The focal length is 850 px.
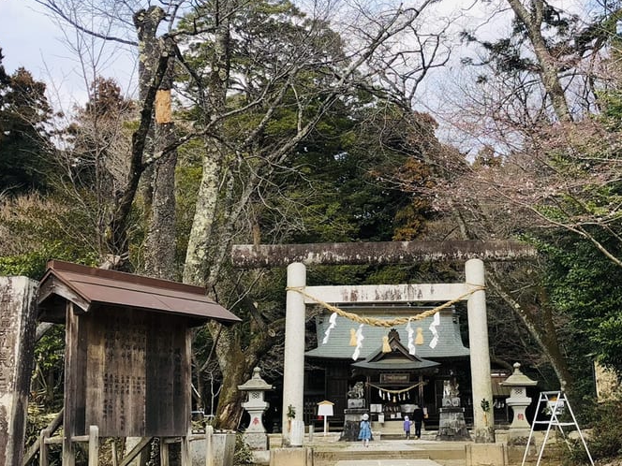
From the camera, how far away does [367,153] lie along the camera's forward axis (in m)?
27.4

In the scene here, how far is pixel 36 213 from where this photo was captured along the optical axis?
2199 cm

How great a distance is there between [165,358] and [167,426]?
725 mm

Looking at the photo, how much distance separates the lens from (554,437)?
15.6 m

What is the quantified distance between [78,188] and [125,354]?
40.2 ft

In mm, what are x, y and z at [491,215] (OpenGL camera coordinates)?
(4009, 385, -18515)

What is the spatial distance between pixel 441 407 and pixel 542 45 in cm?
1146

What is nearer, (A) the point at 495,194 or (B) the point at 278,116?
(A) the point at 495,194

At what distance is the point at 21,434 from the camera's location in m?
6.17

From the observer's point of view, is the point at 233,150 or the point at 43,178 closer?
the point at 233,150

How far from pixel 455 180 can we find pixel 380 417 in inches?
599

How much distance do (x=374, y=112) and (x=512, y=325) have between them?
7.72 meters

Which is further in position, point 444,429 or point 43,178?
point 43,178

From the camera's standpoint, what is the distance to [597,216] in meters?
12.0

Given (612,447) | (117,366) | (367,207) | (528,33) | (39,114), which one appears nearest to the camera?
(117,366)

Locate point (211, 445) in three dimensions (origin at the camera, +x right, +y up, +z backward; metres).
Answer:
(-1.24, -2.67, -10.85)

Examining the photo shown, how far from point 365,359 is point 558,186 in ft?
61.1

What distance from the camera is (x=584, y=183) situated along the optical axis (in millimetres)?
12370

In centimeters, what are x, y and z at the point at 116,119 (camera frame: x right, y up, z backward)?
(-399, 236, -1786)

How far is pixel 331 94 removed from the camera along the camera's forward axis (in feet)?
50.2

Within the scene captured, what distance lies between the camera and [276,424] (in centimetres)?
3200

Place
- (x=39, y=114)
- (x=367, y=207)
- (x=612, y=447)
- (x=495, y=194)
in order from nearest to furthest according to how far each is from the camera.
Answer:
(x=612, y=447) < (x=495, y=194) < (x=39, y=114) < (x=367, y=207)

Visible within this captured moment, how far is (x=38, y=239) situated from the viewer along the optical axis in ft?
70.0
